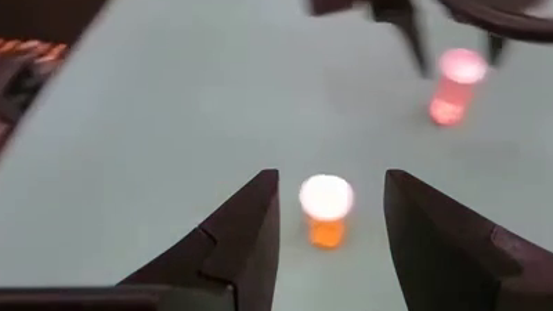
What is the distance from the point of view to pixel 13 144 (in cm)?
36.7

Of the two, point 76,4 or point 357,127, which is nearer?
point 357,127

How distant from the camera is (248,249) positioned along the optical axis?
2.70 inches

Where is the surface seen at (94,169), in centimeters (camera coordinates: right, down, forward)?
(-13.6, 1.0, 34.9)

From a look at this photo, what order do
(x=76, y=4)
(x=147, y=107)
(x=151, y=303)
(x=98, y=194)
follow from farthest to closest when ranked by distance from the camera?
1. (x=76, y=4)
2. (x=147, y=107)
3. (x=98, y=194)
4. (x=151, y=303)

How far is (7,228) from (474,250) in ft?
1.124

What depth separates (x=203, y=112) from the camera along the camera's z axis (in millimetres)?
369

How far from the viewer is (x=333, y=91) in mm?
368

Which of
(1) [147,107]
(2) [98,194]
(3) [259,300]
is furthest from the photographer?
(1) [147,107]

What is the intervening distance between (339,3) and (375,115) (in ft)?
0.444

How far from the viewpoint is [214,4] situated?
17.20 inches

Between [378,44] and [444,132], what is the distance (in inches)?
4.06

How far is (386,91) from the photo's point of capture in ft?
1.192

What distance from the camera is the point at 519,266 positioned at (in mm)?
63

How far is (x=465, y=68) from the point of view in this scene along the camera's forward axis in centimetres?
28.5

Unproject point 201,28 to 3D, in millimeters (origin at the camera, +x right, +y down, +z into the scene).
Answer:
(-71, -120, 422)

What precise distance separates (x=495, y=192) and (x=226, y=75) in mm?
232

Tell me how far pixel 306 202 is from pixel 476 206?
0.425 feet

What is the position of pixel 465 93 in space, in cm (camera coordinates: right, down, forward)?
(12.9, -4.2, 30.0)

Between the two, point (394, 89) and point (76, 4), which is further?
point (76, 4)

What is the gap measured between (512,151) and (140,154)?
0.916 feet

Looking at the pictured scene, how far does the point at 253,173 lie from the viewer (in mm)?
336
